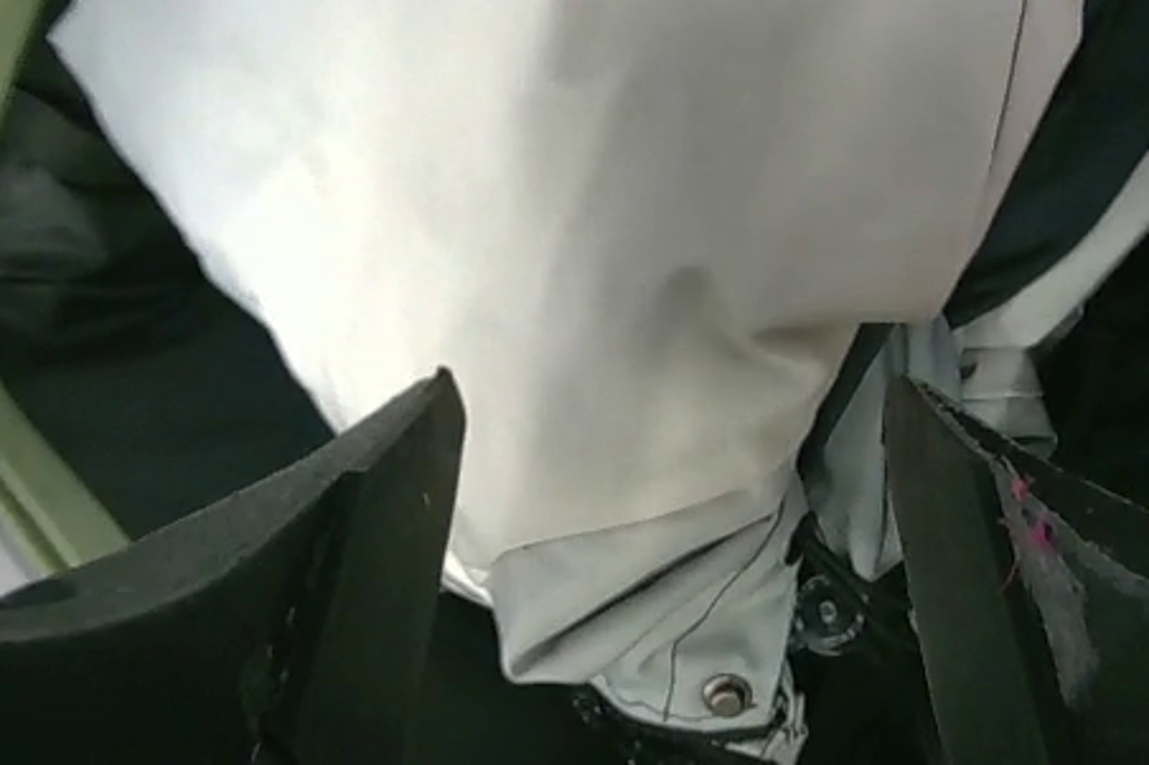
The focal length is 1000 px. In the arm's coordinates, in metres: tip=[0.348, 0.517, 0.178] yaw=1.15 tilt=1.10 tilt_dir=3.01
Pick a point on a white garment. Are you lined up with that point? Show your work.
White garment: at (575, 26)
Where the gripper would land if lowered straight down: (726, 400)
Error right in the image ≈ -0.026 m
Error up in the image ≈ 0.068 m
Image right, in the arm's axes = (cos(yaw), sin(yaw)) = (cos(1.15), sin(1.15)) = (0.408, 0.913)
Image up, in the arm's axes = (-sin(yaw), cos(yaw)) = (-0.913, 0.408)
Move = error right × image right + error up × image up = -0.026 × (0.408, 0.913) + 0.068 × (-0.913, 0.408) = (-0.073, 0.004) m
Goal = tip + move = (0.348, 0.517) + (-0.073, 0.004) = (0.275, 0.521) m
Length of the move = √((-0.073)² + 0.004²) = 0.073 m
Lined up (within 0.02 m)? 0.073 ≥ 0.02, so no
